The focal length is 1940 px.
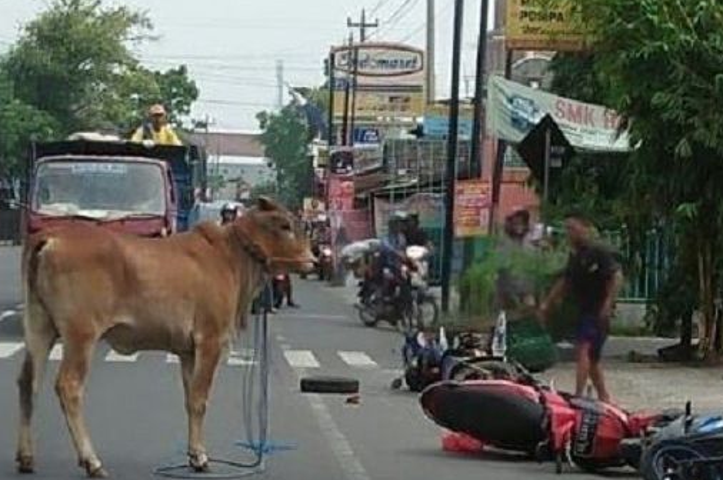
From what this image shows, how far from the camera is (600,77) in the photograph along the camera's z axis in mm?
25185

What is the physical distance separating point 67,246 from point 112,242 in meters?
0.33

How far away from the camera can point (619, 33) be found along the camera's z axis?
2364 centimetres

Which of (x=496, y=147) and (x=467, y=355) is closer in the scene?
(x=467, y=355)

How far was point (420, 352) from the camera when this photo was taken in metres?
19.9

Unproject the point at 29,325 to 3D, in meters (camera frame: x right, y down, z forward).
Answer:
(-2.21, 0.57, 12.99)

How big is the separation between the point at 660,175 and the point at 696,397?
179 inches

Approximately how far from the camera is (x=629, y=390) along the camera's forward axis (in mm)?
21054

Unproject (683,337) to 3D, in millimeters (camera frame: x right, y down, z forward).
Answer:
(4220, 1282, 25310)

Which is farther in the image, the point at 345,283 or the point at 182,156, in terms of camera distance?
the point at 345,283

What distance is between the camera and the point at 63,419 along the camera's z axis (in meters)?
16.2

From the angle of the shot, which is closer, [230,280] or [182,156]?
[230,280]

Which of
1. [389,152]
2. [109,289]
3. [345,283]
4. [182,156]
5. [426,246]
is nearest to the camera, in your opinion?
[109,289]

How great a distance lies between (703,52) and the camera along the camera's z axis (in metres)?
23.2

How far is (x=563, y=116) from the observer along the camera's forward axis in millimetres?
28420

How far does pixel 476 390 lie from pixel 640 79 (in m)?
10.1

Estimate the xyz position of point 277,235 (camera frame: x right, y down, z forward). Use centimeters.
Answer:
(-58, -3, 1347)

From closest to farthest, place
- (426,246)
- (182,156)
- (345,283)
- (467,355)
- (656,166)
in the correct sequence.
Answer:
(467,355)
(656,166)
(182,156)
(426,246)
(345,283)

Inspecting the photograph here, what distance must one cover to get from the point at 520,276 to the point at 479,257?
623cm

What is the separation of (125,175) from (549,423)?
1371cm

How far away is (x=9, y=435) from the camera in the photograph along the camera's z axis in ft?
49.2

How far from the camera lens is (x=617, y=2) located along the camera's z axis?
2387 cm

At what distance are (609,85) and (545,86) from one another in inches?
570
